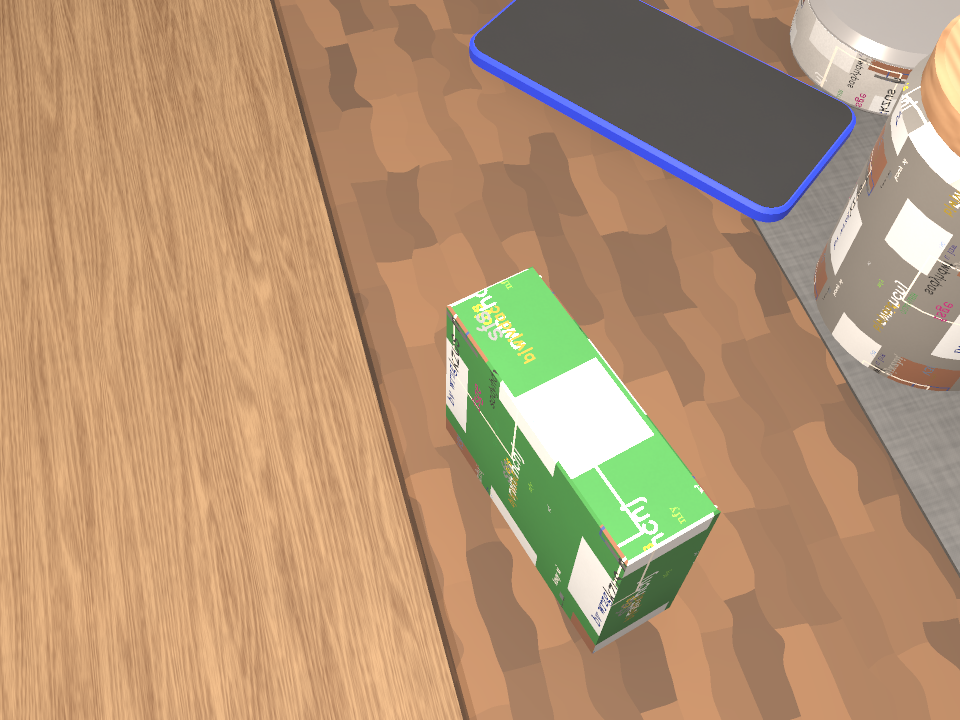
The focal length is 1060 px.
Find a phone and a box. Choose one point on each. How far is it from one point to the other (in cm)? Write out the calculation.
Phone: pixel (670, 97), depth: about 44.8 cm
Box: pixel (570, 458), depth: about 28.1 cm
Difference in the image plane: about 14.8 cm
Depth difference = 44.8 - 28.1 = 16.7 cm
Total distance = sqrt(difference in the image plane^2 + depth difference^2) = sqrt(14.8^2 + 16.7^2) = 22.3 cm
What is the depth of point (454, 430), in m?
0.361
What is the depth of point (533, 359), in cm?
29.8
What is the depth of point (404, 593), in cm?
106.5
